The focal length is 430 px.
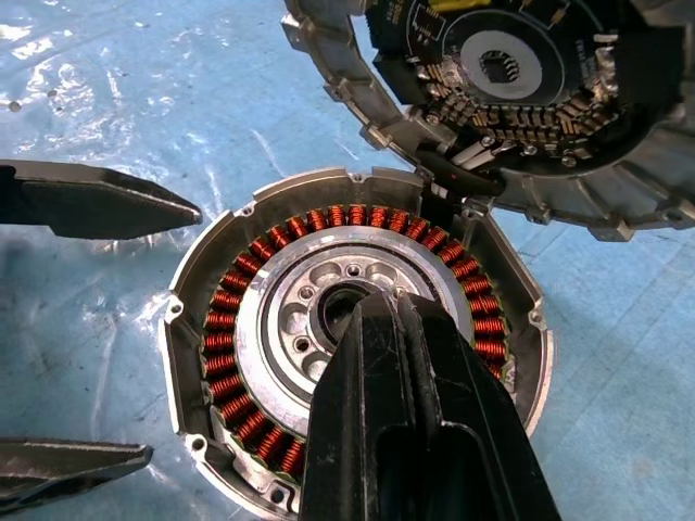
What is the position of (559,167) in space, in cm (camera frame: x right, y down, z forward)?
(4.7, -2.1, 9.3)

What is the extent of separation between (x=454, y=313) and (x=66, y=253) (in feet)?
0.477

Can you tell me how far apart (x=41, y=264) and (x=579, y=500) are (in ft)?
0.639

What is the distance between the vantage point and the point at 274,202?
127 mm

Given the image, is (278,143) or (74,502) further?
(278,143)

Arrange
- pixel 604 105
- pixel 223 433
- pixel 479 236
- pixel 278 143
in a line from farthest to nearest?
pixel 278 143 → pixel 479 236 → pixel 223 433 → pixel 604 105

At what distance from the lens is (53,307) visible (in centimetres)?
15.0

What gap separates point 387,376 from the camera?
6.5 centimetres

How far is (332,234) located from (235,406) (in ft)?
0.173

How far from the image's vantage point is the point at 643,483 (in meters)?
0.115

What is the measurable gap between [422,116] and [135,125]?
0.504 ft

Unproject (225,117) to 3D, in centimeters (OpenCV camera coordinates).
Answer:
(-5.5, -6.7, 19.7)

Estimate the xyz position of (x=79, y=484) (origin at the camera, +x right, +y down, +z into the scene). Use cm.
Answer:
(-6.6, 5.6, 10.6)

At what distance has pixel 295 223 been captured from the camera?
0.420 feet

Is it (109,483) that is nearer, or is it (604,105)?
(604,105)

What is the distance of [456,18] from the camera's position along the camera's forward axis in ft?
0.251

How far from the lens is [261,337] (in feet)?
0.360

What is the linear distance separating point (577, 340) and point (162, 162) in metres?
0.175

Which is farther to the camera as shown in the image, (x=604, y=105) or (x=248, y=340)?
(x=248, y=340)

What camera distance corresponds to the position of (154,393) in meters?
0.133

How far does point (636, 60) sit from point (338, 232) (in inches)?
3.10

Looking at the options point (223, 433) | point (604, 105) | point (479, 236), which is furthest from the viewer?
point (479, 236)

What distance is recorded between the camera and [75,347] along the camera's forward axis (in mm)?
142
